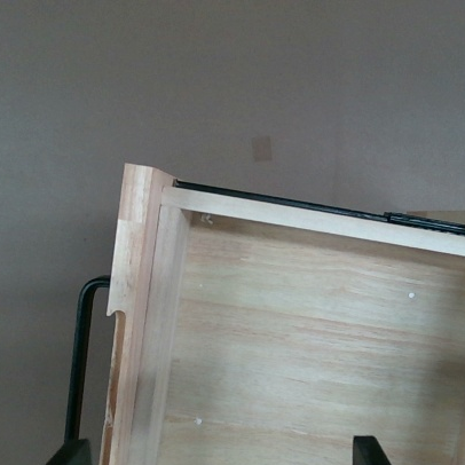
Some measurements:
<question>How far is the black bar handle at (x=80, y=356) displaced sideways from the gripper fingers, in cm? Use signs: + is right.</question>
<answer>-11.6</answer>
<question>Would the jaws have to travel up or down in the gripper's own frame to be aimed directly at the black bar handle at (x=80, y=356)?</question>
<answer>down</answer>
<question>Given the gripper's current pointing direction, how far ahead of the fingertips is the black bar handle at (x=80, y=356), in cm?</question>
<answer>16.8</answer>
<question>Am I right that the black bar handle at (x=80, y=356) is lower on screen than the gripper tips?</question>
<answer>no</answer>
